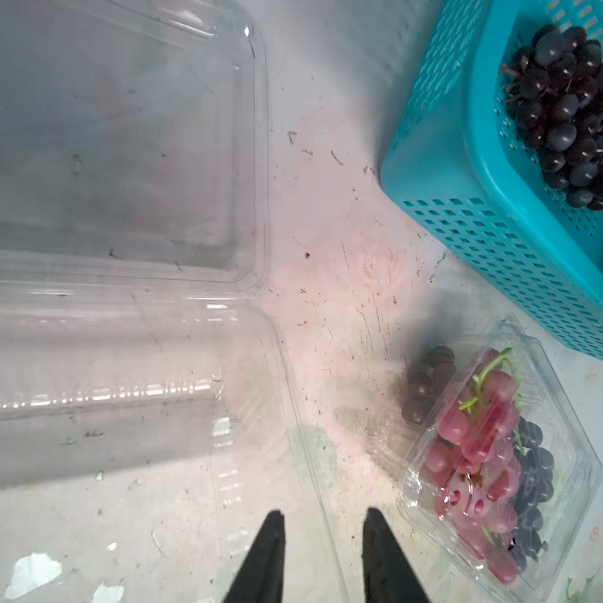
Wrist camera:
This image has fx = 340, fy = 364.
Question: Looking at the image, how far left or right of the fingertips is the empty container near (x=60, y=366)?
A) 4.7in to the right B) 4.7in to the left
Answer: B

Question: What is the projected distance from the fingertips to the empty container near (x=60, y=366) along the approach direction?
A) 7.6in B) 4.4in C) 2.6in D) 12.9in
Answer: C

